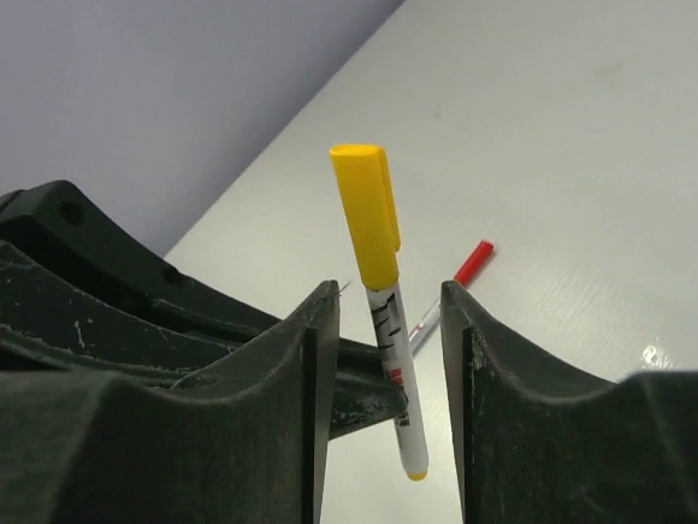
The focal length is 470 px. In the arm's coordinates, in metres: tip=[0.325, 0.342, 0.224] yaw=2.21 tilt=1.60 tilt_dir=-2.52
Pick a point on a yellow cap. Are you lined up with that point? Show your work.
Yellow cap: pixel (367, 216)
Going straight down, the gripper lands at: (548, 460)
Error right in the image ≈ 0.014 m (measured parallel to the ground, though from here the point appears left of the landing spot)
Error up in the image ≈ -0.006 m (measured parallel to the ground, though from here the point appears above the landing spot)
Image right, in the arm's axes = (cos(yaw), sin(yaw)) = (cos(2.21), sin(2.21)) = (-0.597, 0.803)
Image up, in the arm's axes = (-sin(yaw), cos(yaw)) = (-0.803, -0.597)
Move = error right × image right + error up × image up = 0.014 × (-0.597, 0.803) + (-0.006) × (-0.803, -0.597) = (-0.004, 0.015) m
Goal = tip + move = (0.325, 0.342) + (-0.004, 0.015) = (0.321, 0.357) m
Length of the move = √((-0.004)² + 0.015²) = 0.016 m
Lined up (within 0.02 m)? 0.016 < 0.02, so yes
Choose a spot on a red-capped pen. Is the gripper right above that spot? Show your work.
Red-capped pen: pixel (468, 265)
Going straight down, the gripper lands at: (548, 460)
Error right in the image ≈ -0.028 m
Error up in the image ≈ 0.148 m
Image right, in the arm's axes = (cos(yaw), sin(yaw)) = (cos(2.21), sin(2.21)) = (-0.597, 0.803)
Image up, in the arm's axes = (-sin(yaw), cos(yaw)) = (-0.803, -0.597)
Move = error right × image right + error up × image up = -0.028 × (-0.597, 0.803) + 0.148 × (-0.803, -0.597) = (-0.102, -0.111) m
Goal = tip + move = (0.325, 0.342) + (-0.102, -0.111) = (0.223, 0.231) m
Length of the move = √((-0.102)² + (-0.111)²) = 0.151 m
Lined up (within 0.02 m)? 0.151 ≥ 0.02, so no
